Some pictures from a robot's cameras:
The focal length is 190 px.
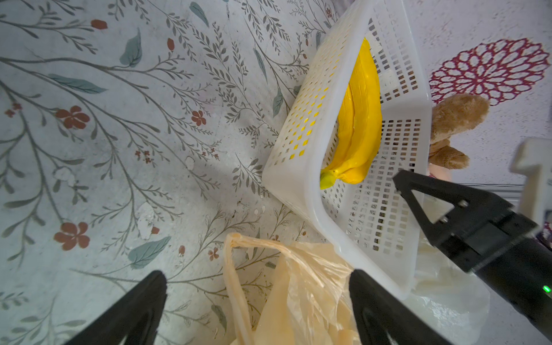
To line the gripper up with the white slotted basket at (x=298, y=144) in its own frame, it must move 3cm up.
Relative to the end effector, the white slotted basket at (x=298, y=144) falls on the right.
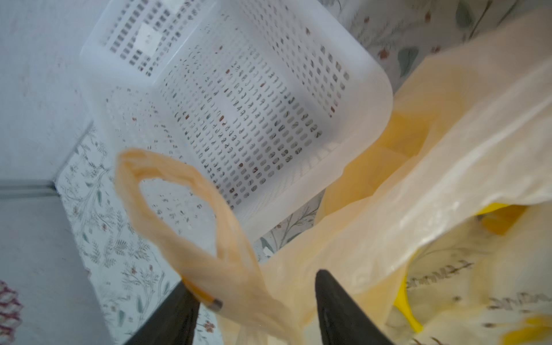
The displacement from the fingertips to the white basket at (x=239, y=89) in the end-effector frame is 3cm to the left, 6cm up and 25cm forward.
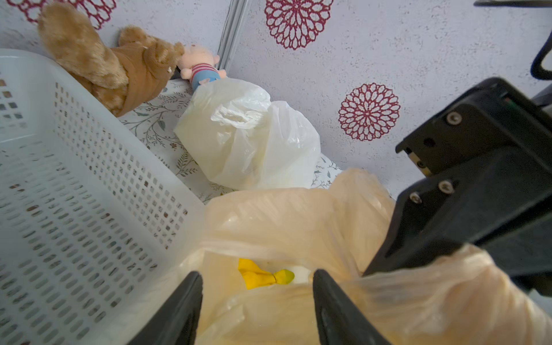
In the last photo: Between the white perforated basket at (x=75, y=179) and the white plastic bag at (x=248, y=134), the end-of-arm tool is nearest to the white plastic bag.
